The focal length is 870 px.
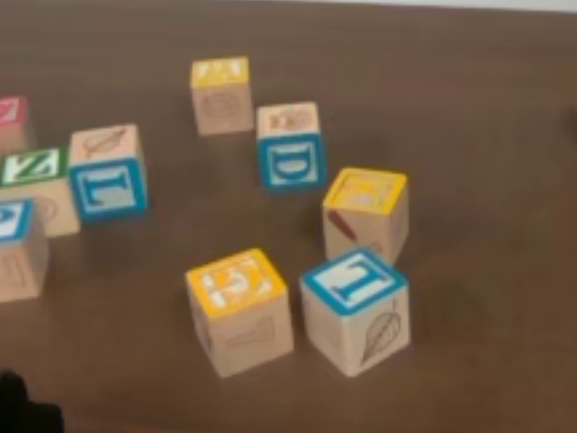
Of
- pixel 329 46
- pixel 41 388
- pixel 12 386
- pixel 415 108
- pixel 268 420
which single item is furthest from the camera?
pixel 329 46

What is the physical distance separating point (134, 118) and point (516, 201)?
0.745 ft

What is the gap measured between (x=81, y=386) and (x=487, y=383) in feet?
0.50

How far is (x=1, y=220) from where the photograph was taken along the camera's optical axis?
0.39m

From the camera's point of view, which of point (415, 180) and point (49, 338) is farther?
point (415, 180)

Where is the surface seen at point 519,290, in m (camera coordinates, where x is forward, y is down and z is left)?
(0.366, 0.032, -0.099)

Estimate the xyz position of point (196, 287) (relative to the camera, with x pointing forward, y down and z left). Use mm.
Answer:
(343, 25, 32)

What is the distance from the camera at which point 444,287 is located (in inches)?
14.68

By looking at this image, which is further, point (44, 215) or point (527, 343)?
point (44, 215)

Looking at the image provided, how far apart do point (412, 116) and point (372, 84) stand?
0.152 ft

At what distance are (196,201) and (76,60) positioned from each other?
0.635ft

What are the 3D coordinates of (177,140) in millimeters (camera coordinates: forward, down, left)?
(494, -43, 58)

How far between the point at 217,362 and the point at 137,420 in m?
0.03

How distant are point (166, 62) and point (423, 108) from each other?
175mm

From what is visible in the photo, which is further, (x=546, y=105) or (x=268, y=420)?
(x=546, y=105)

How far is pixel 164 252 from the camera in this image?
0.41 m

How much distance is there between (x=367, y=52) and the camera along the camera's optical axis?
0.57 meters

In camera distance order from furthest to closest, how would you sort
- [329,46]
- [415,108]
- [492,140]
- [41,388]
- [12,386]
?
[329,46] > [415,108] > [492,140] > [41,388] > [12,386]

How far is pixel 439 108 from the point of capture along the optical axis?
0.50 m

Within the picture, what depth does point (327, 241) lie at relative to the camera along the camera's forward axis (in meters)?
0.39

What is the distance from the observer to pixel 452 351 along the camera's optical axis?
1.122 feet

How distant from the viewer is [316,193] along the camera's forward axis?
0.44 meters

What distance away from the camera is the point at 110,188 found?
43.3 cm
